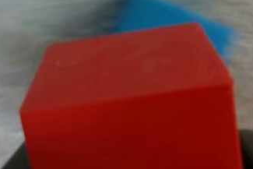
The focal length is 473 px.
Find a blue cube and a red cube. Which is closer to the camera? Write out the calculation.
Blue cube: pixel (167, 18), depth: about 18.0 cm
Red cube: pixel (133, 111), depth: about 8.2 cm
Depths: 8.2 < 18.0
Closer: red cube
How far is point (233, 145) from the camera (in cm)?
8.2
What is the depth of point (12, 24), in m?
0.209
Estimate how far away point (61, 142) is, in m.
0.082
